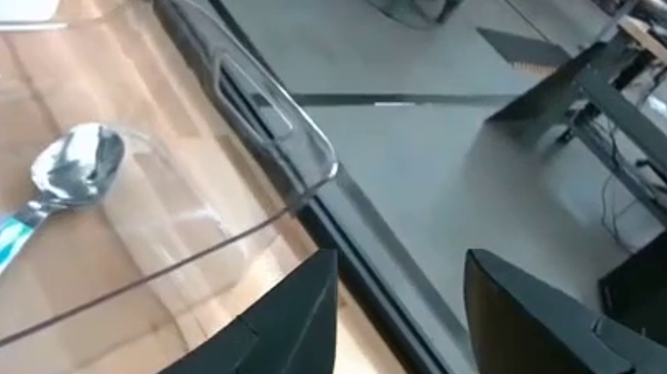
[INFO] the spoon located at [74, 165] L/R of the gripper: left
[INFO] remaining stroke from fingertips to the spoon located at [74, 165] (cm): 20.3
